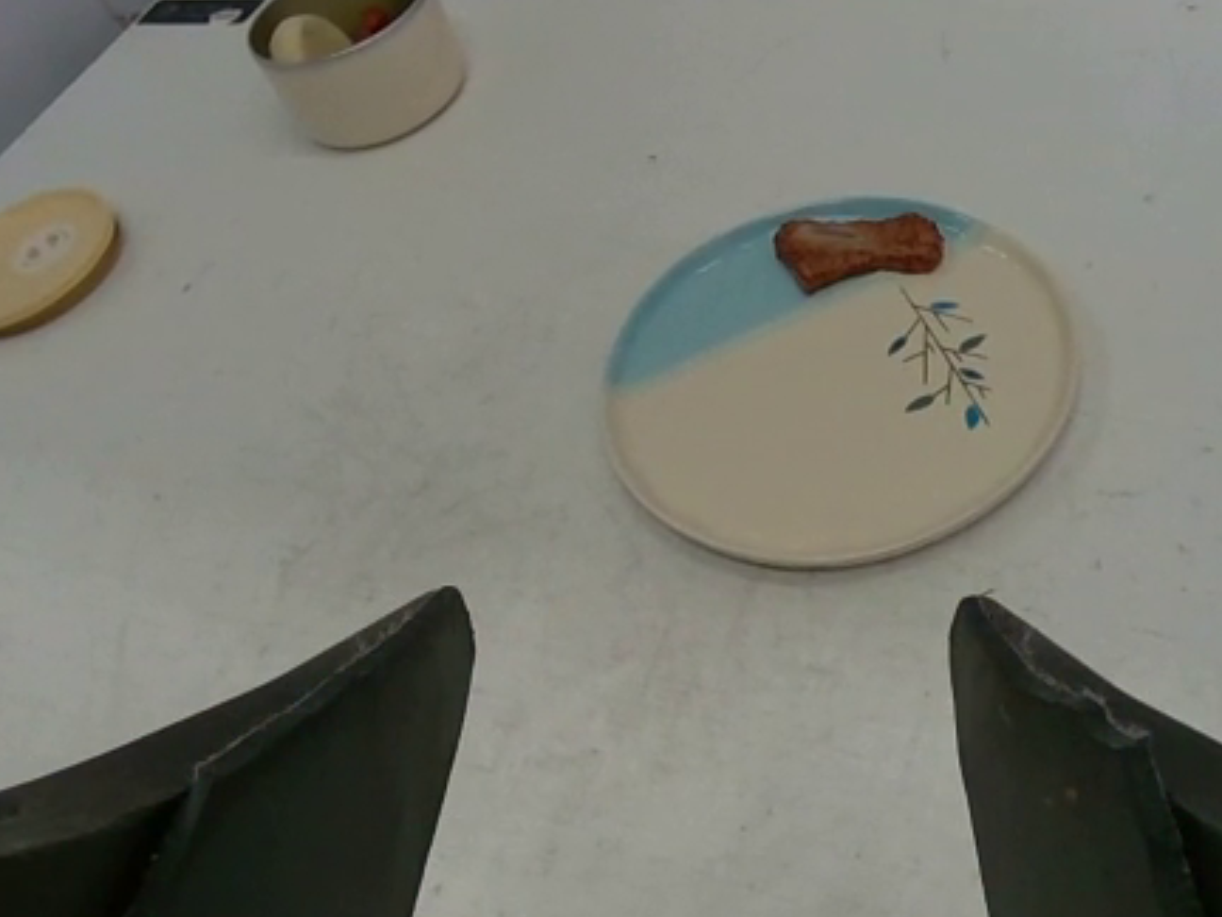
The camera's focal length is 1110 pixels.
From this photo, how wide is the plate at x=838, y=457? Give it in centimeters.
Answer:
About 20.4 cm, judging by the image.
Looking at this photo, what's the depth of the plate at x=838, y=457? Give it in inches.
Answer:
Looks like 18.1 in.
